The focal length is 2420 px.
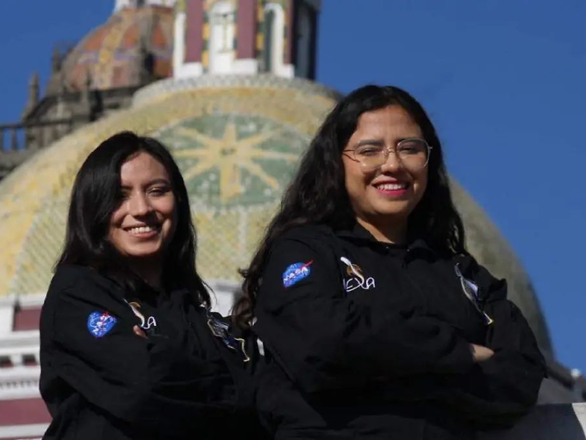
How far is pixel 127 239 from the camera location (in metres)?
7.00

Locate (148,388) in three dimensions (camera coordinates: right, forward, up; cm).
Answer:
(-39, 656, -45)

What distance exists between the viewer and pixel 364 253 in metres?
6.60

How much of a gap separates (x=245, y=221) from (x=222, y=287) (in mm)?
3025

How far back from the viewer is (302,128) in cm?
3194

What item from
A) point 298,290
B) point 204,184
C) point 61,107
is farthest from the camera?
point 61,107

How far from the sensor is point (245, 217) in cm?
3068

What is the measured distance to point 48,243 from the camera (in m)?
31.0

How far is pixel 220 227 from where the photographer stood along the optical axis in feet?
100

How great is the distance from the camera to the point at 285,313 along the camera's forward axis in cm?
642

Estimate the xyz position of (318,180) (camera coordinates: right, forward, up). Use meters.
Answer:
(0.07, 6.79, 0.11)

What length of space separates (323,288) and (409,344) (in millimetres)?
281

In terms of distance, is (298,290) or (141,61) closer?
(298,290)

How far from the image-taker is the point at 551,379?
31106 millimetres

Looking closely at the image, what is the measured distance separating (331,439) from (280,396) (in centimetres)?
22

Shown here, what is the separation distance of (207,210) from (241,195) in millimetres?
519

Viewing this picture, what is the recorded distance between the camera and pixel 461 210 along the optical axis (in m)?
31.6

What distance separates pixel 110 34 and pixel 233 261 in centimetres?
2278

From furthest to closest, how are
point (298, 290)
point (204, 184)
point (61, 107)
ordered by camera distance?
point (61, 107) > point (204, 184) > point (298, 290)

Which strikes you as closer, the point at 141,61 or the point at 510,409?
the point at 510,409

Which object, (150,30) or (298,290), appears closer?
(298,290)

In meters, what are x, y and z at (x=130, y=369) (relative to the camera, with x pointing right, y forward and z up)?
(-0.44, 6.60, -0.41)

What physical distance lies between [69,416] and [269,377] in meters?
0.58
